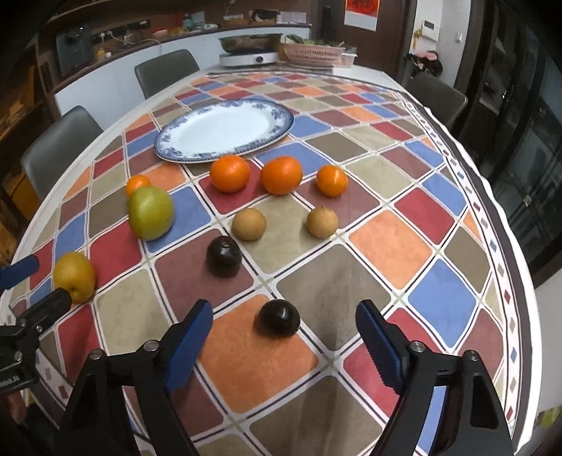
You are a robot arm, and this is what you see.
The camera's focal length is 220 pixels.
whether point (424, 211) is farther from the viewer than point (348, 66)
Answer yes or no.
No
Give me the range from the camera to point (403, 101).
462 millimeters
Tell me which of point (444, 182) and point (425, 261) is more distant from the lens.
Point (444, 182)
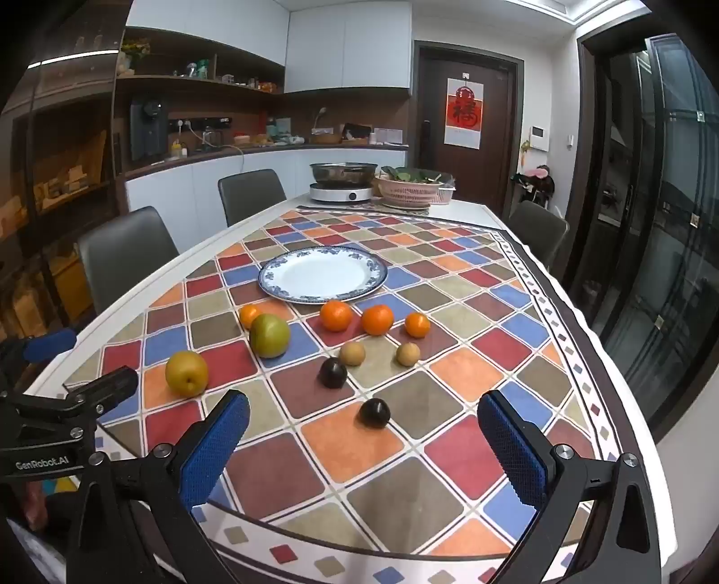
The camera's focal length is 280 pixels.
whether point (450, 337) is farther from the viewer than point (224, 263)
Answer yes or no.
No
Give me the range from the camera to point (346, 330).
347 millimeters
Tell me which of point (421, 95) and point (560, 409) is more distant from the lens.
Point (421, 95)
